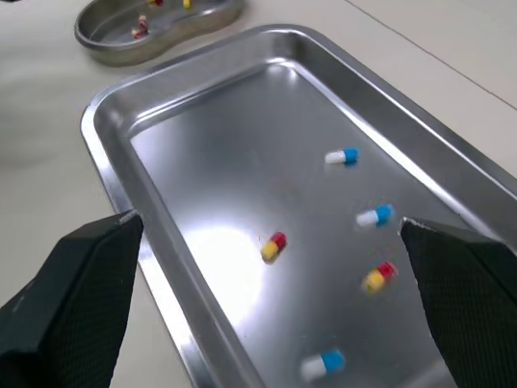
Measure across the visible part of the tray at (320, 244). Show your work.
Actual span ≈ 21.1 cm
Opposite edges: (162, 314), (497, 166)
Span in the image = √((497 − 162)² + (314 − 166)²) = 366 px
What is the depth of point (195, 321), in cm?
19.3
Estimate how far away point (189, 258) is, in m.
0.228
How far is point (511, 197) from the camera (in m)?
0.212
